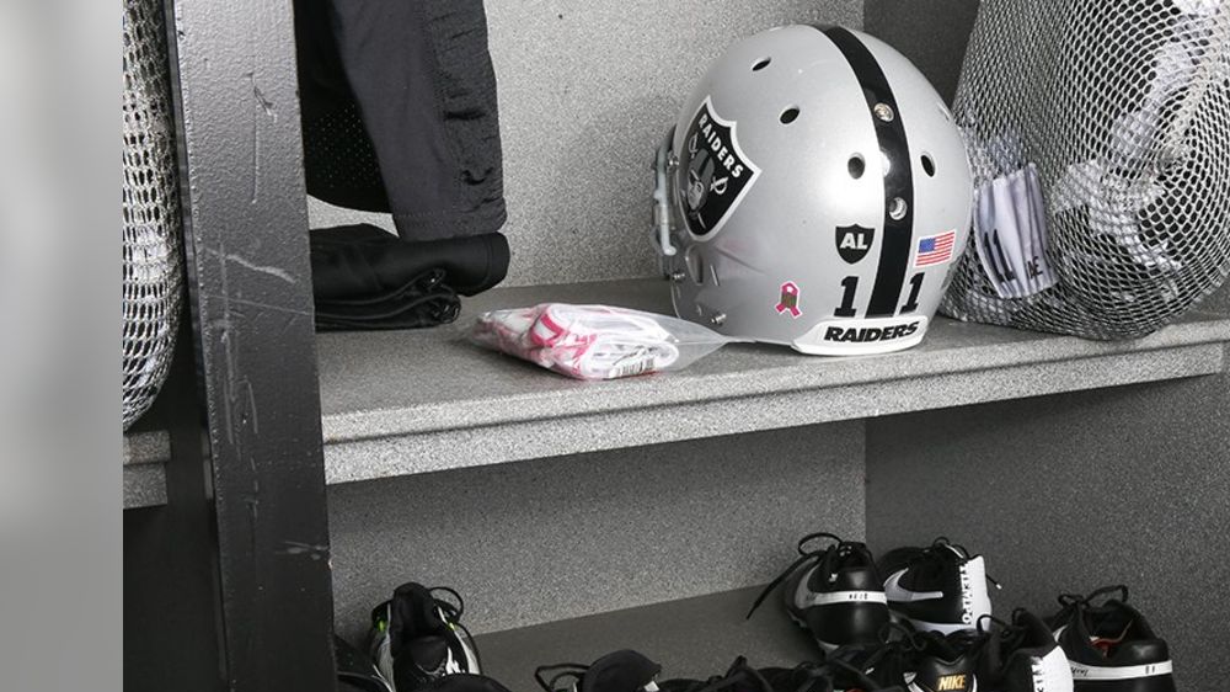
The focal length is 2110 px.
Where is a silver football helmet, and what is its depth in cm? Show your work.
Location: (811, 196)
Edges: (802, 26), (821, 351)
Apparent span = sqrt((821 - 802)**2 + (351 - 26)**2) = 326 px
Actual span ~ 25.6 cm
Depth = focal length * actual span / apparent span = 2110 * 25.6 / 326 = 165.7 cm
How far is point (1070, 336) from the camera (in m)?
1.77
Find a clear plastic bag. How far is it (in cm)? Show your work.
Location: (594, 340)
Edges: (471, 330), (726, 342)
Apparent span = sqrt((726 - 471)**2 + (342 - 330)**2) = 255 px
Actual span ~ 19.1 cm
Depth = focal length * actual span / apparent span = 2110 * 19.1 / 255 = 158.0 cm
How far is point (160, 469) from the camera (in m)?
1.40
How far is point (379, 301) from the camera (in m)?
1.71
